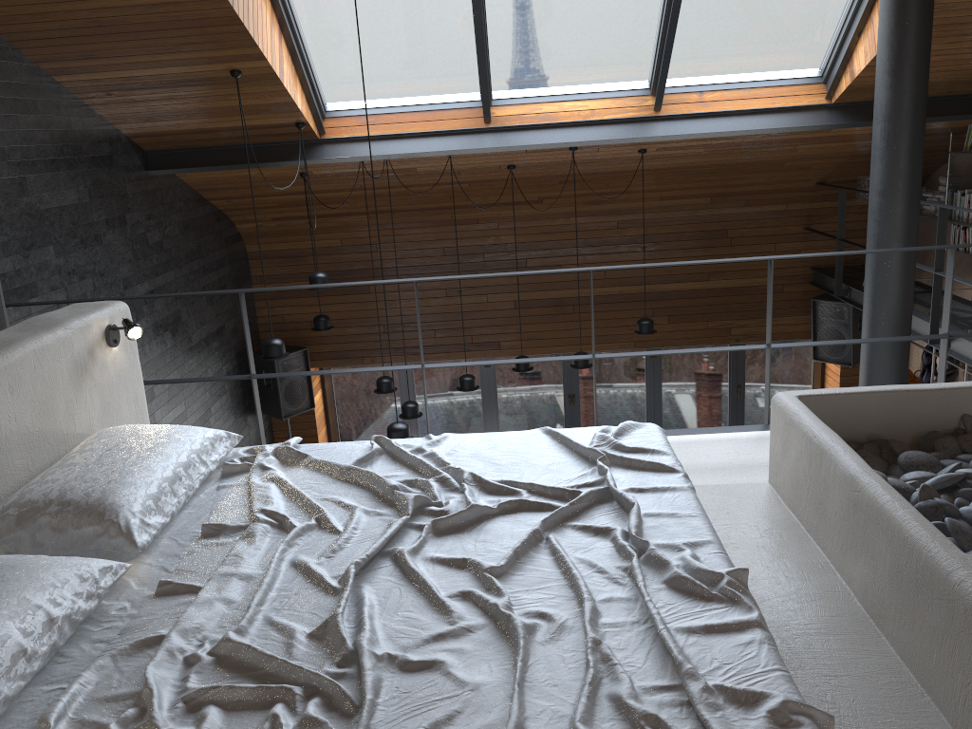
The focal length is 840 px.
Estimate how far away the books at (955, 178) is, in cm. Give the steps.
Edge pixels: (939, 179), (971, 177)
True size: about 28.9 cm
Size in the image = sqrt((971 - 939)^2 + (179 - 177)^2) = 32 px
Depth = focal length * true size / size in the image = 840 * 28.9 / 32 = 758.6 cm
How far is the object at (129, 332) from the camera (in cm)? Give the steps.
Edge pixels: (105, 338), (141, 326)
True size: about 13.9 cm
Size in the image = sqrt((141 - 105)^2 + (338 - 326)^2) = 38 px
Depth = focal length * true size / size in the image = 840 * 13.9 / 38 = 307.3 cm
